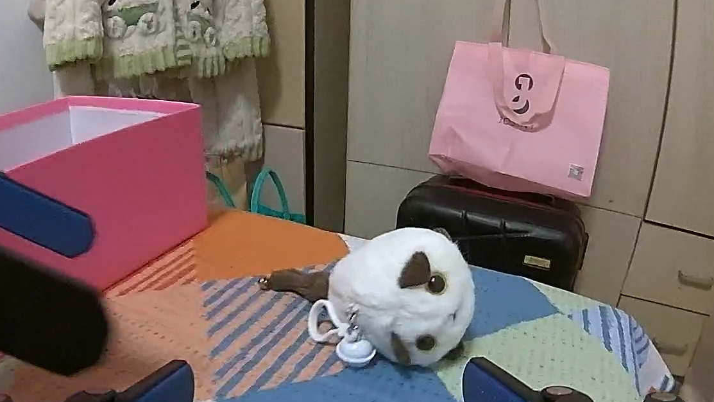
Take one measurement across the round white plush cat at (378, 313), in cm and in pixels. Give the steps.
Actual size ≈ 6.7 cm
Opposite edges: (355, 248), (396, 363)
Apparent size = √((396 − 355)² + (363 − 248)²) = 122 px
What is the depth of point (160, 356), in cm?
26.4
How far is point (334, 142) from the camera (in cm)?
130.6
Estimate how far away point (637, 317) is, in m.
0.953
